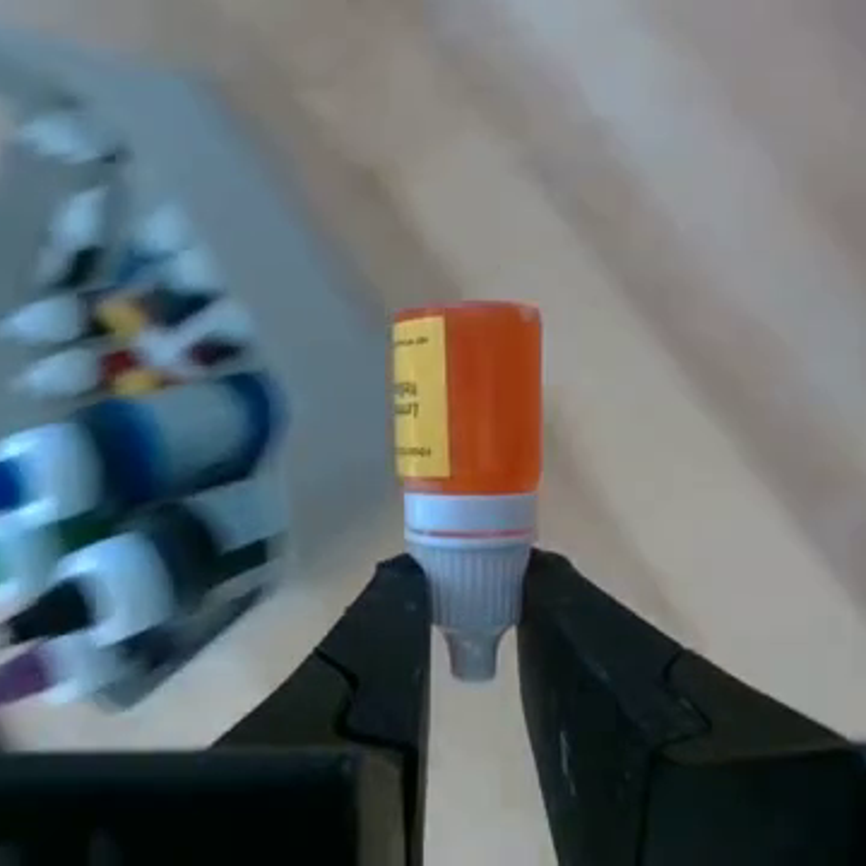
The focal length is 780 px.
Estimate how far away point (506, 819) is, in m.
0.265
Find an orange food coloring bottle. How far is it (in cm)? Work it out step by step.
Position in the image: (467, 345)
Edge pixels: (466, 304), (466, 679)
Apparent size = 679 − 304 = 375 px
Real size ≈ 4.7 cm
Depth = focal length × real size ÷ apparent size = 780 × 4.7 ÷ 375 = 9.8 cm
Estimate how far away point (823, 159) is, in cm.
16.3
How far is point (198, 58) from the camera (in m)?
0.266
